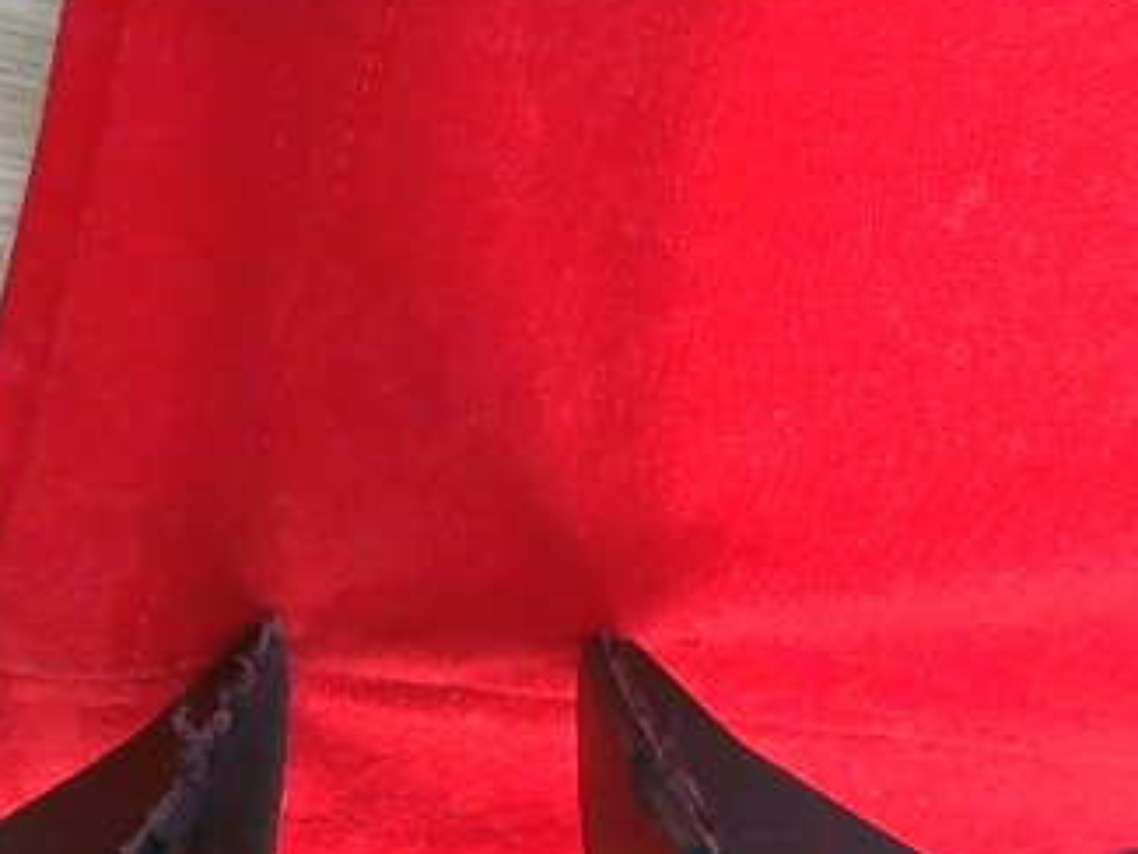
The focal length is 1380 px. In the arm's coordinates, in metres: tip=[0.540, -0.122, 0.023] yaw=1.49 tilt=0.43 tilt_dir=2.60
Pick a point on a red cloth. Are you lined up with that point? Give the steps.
Red cloth: pixel (702, 169)
Spot straight below the gripper: (430, 635)
Error right in the image: about 0.027 m
Error up in the image: about 0.051 m
Image right, in the arm's axes = (cos(yaw), sin(yaw)) = (cos(1.49), sin(1.49)) = (0.081, 0.997)
Image up, in the arm's axes = (-sin(yaw), cos(yaw)) = (-0.997, 0.081)
Move = error right * image right + error up * image up = 0.027 * (0.081, 0.997) + 0.051 * (-0.997, 0.081) = (-0.049, 0.031) m
Goal = tip + move = (0.540, -0.122) + (-0.049, 0.031) = (0.491, -0.091) m
Length of the move = sqrt((-0.049)^2 + 0.031^2) = 0.058 m
Lined up (within 0.02 m)? 0.058 >= 0.02, so no
